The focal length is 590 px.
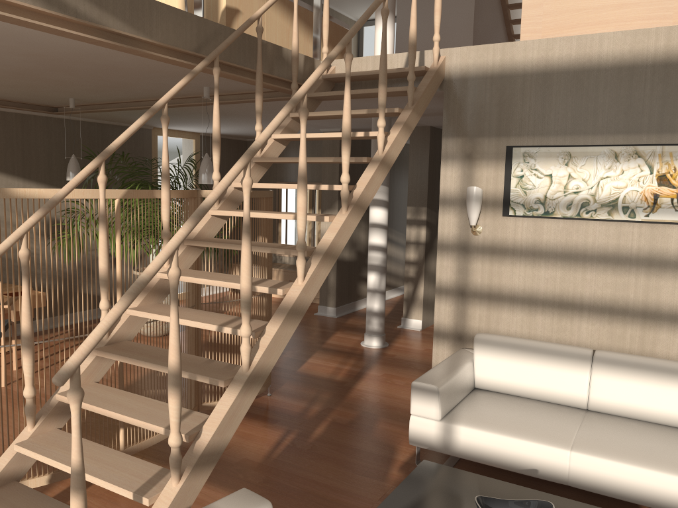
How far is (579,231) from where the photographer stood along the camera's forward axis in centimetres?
391

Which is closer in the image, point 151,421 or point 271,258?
point 151,421

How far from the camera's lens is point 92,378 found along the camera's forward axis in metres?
2.96

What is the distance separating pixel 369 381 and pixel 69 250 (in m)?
3.71

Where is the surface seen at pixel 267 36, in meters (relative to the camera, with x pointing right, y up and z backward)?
(-0.70, 2.14, -5.78)

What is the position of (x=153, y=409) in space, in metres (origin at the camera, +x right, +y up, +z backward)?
(-0.83, -0.70, -2.63)

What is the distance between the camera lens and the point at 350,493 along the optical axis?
10.6 feet

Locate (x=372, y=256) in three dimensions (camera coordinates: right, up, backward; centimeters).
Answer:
(35, -2, -614)

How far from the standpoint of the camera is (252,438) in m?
3.92

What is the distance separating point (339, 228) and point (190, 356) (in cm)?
101

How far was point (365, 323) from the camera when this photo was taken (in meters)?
7.31

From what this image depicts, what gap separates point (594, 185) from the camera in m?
3.82

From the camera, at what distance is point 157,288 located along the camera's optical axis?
3.29 meters

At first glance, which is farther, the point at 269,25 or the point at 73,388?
the point at 269,25

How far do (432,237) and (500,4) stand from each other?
409 cm

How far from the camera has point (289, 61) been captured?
14.5 ft

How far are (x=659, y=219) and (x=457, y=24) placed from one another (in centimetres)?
510

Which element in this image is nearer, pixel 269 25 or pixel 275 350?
pixel 275 350

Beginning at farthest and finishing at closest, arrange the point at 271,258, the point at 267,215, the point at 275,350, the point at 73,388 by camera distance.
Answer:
the point at 271,258 > the point at 267,215 > the point at 275,350 > the point at 73,388

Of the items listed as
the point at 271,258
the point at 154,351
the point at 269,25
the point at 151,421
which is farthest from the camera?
the point at 269,25

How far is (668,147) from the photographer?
3597 mm

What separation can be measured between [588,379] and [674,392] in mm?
447

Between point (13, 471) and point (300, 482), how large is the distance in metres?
1.47
